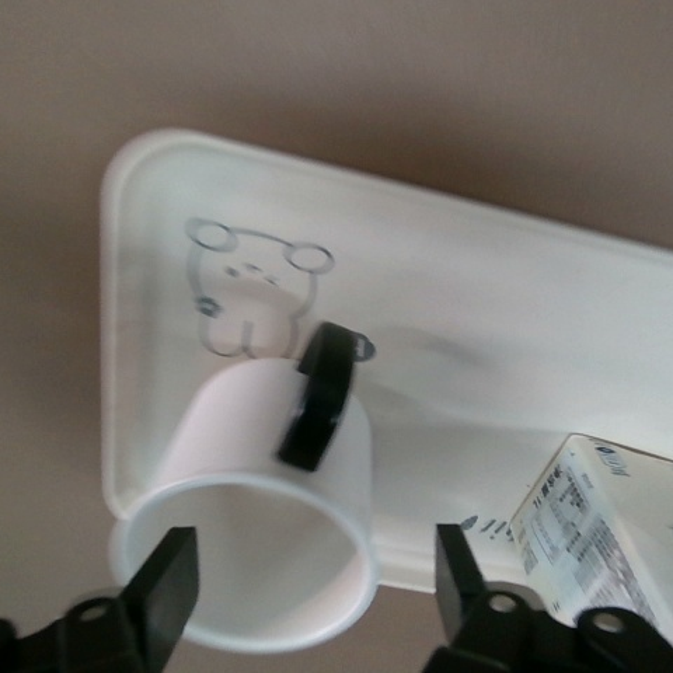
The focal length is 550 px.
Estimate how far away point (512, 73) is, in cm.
19.5
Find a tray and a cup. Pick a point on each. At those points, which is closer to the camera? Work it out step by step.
Tray: pixel (513, 330), depth: about 24.2 cm
Cup: pixel (265, 468), depth: about 18.2 cm
Comparison: 18.2 < 24.2
Closer to the camera: cup
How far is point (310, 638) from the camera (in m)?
0.22
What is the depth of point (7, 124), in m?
0.21
